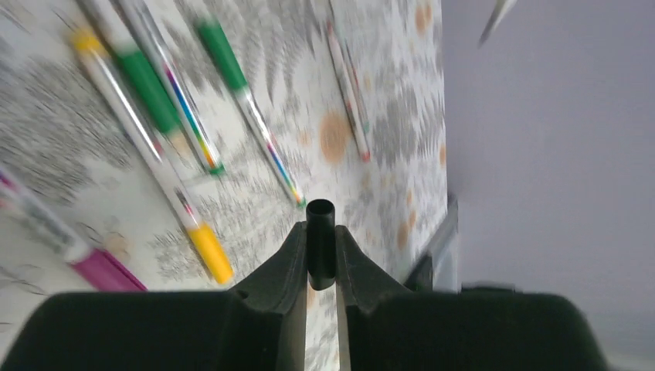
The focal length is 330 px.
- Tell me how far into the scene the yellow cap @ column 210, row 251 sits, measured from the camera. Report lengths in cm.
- I'd estimate 18.9 cm.
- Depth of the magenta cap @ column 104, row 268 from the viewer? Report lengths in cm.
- Around 14.4 cm.
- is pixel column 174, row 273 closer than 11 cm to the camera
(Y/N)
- N
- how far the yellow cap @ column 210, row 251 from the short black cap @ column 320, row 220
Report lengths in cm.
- Straight line: 9.4 cm.
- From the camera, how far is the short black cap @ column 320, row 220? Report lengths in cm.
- Roughly 12.4 cm.
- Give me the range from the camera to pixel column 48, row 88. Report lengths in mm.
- Estimated at 130 mm.
